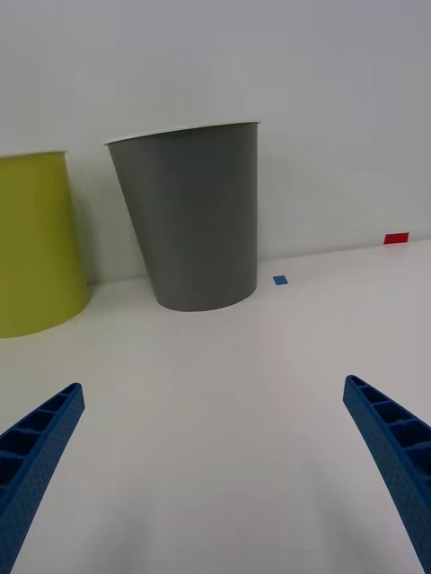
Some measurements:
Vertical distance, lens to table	203 mm.
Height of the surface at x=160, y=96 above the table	288 mm.
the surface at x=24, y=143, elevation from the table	249 mm.
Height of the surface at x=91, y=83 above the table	318 mm.
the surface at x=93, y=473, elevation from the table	0 mm.
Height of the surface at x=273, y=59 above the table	318 mm.
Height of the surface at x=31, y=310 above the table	33 mm.
